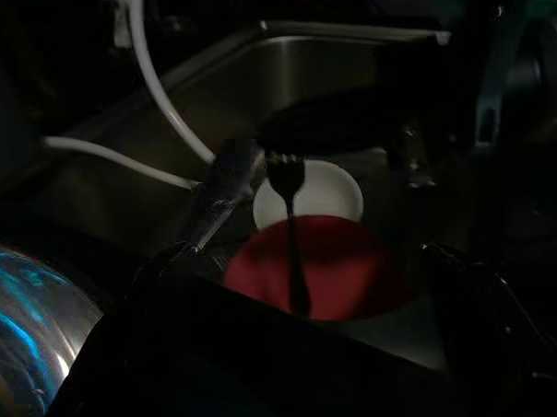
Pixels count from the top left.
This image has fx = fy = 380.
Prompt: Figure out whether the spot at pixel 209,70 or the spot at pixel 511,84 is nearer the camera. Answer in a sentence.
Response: That would be the spot at pixel 511,84.

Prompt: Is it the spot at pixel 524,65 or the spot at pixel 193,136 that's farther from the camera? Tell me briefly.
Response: The spot at pixel 193,136.

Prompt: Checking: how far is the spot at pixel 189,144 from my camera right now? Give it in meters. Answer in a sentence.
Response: That's 0.314 metres.

